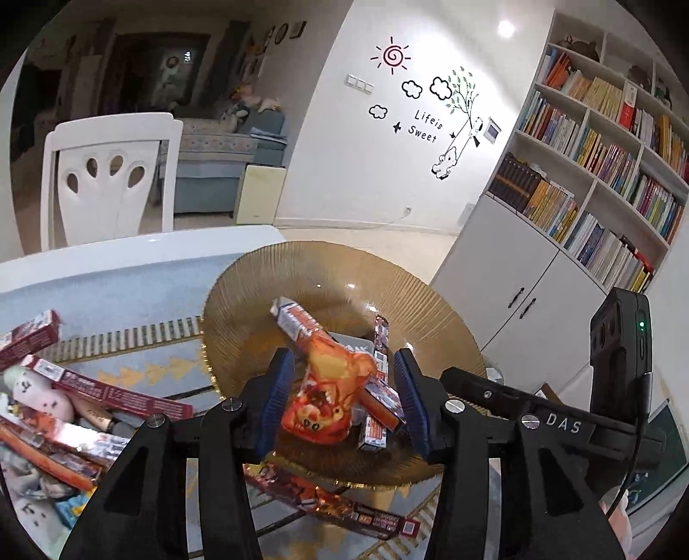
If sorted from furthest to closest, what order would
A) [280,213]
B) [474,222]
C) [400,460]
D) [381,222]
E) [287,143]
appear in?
1. [381,222]
2. [280,213]
3. [287,143]
4. [474,222]
5. [400,460]

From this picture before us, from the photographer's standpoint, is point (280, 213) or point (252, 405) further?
point (280, 213)

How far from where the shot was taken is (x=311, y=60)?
56.43 inches

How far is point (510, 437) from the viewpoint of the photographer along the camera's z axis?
0.197 feet

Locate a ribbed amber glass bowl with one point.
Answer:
[267,292]

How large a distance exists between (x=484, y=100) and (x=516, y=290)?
2.52 metres

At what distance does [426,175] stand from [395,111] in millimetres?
894

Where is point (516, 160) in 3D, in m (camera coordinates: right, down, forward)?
(0.899, -0.648, 1.029)

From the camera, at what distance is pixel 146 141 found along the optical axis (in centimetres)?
39.1

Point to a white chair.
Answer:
(111, 172)

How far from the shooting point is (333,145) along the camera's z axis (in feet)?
6.02

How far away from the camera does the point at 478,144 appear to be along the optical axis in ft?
8.63

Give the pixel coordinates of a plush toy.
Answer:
[38,392]

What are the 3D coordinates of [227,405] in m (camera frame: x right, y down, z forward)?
(-0.037, 0.038, 0.074)

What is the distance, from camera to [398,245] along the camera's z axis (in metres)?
2.61

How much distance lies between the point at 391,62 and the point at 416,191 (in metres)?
1.44

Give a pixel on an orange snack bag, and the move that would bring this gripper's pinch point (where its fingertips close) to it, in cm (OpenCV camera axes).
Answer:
[327,388], offset (-1.0, 3.6, 4.5)

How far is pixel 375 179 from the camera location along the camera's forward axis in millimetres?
2283

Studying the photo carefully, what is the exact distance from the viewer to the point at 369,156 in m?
2.07

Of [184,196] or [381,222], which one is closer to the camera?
[184,196]
